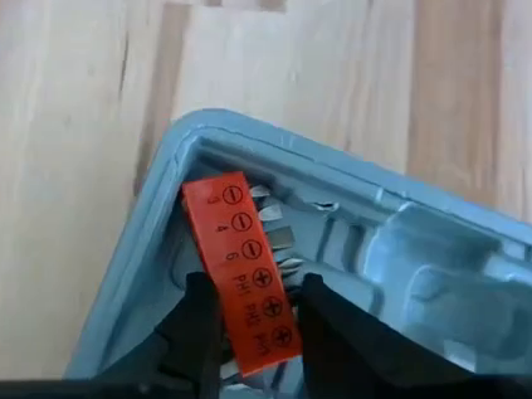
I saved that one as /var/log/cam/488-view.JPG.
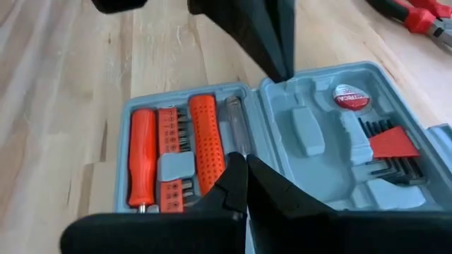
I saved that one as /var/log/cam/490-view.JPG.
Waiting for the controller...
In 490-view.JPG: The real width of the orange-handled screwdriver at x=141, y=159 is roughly 2cm.
